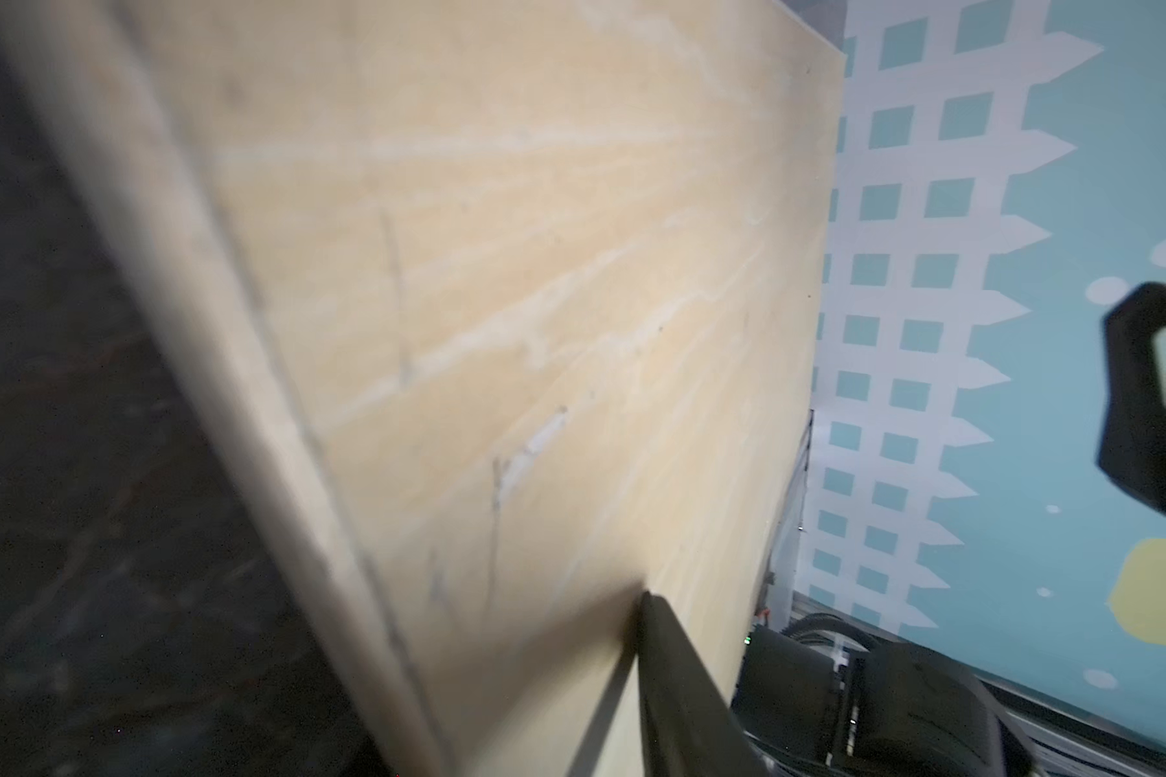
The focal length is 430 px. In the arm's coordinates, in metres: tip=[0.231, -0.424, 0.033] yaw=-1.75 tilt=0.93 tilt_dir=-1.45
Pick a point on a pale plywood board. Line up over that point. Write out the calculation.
Pale plywood board: pixel (528, 269)
Spot straight below the gripper: (550, 622)
Gap right in the image ≈ -0.025 m
Gap up in the image ≈ 0.071 m
Image right, in the arm's axes = (cos(yaw), sin(yaw)) = (cos(-1.75), sin(-1.75)) = (-0.178, -0.984)
Image up, in the arm's axes = (-sin(yaw), cos(yaw)) = (0.984, -0.178)
Move = gap right * image right + gap up * image up = -0.025 * (-0.178, -0.984) + 0.071 * (0.984, -0.178) = (0.074, 0.012) m
Target = tip + move = (0.231, -0.424) + (0.074, 0.012) = (0.305, -0.412) m
Distance to move = sqrt(0.074^2 + 0.012^2) = 0.075 m
Lined up before moving (within 0.02 m)? 0.075 >= 0.02, so no
